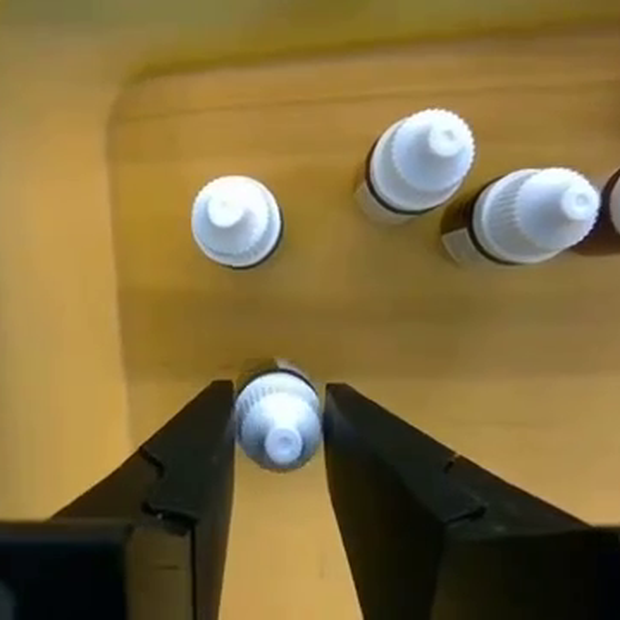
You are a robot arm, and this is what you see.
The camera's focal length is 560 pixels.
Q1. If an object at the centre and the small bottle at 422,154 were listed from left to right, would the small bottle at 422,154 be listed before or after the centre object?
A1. after

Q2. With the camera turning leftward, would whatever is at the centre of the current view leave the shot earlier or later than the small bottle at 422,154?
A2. later

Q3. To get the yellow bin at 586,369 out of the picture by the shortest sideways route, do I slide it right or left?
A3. right

